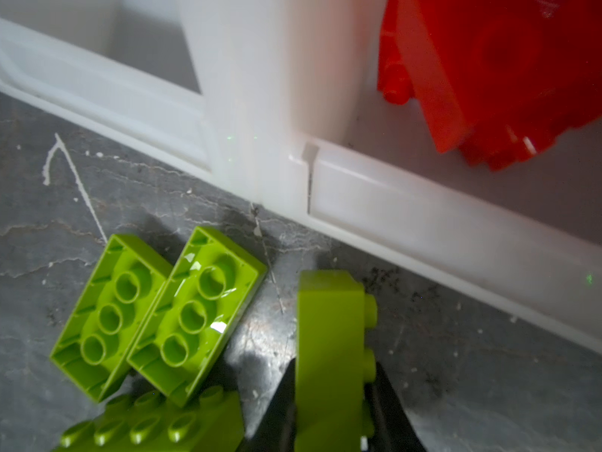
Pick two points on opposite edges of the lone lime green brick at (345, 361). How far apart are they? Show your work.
Actual size ≈ 2.3 cm
Edge pixels: (296, 360), (375, 362)
Size in the image = √((375 − 296)² + (362 − 360)²) = 79 px
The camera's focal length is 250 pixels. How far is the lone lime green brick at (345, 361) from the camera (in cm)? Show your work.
Distance = focal length × actual size / size in the image = 250 × 2.3 / 79 = 7.3 cm
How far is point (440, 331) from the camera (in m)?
0.10
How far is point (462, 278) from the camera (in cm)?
6.6
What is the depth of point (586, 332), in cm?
6.2
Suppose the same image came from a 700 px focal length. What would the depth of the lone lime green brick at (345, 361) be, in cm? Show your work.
Distance = focal length × actual size / size in the image = 700 × 2.3 / 79 = 20.4 cm
